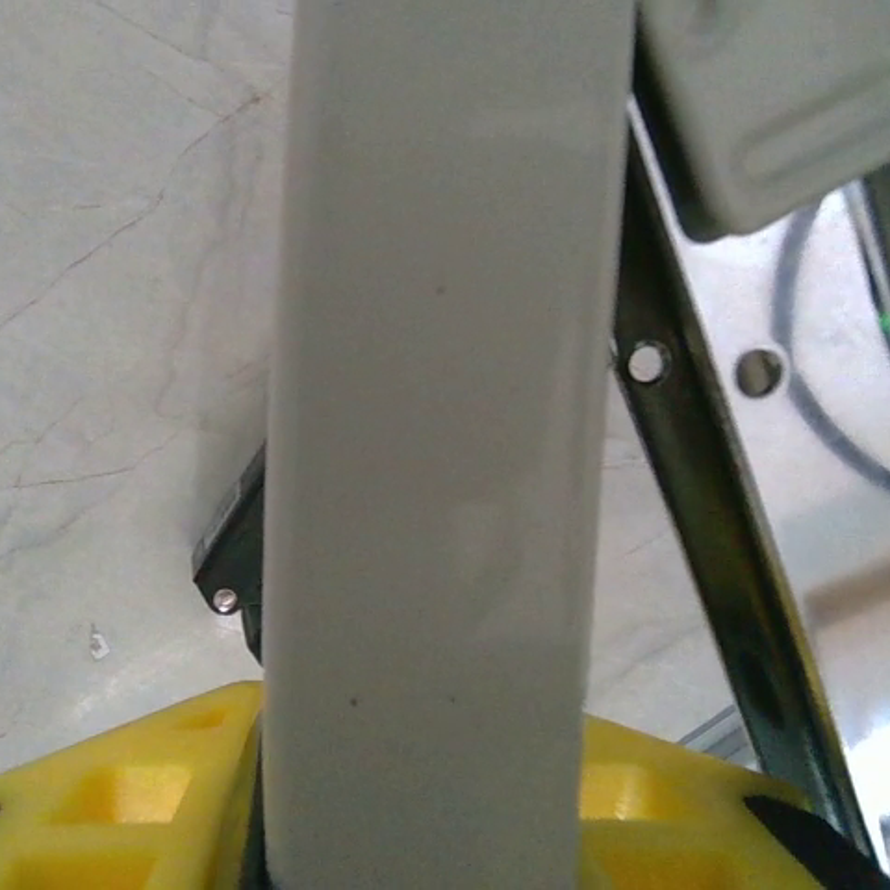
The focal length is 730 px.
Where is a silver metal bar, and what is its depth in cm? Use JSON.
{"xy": [458, 128], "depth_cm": 5.0}
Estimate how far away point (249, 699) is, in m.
0.084
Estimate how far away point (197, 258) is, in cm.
19.7
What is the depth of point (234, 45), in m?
0.188
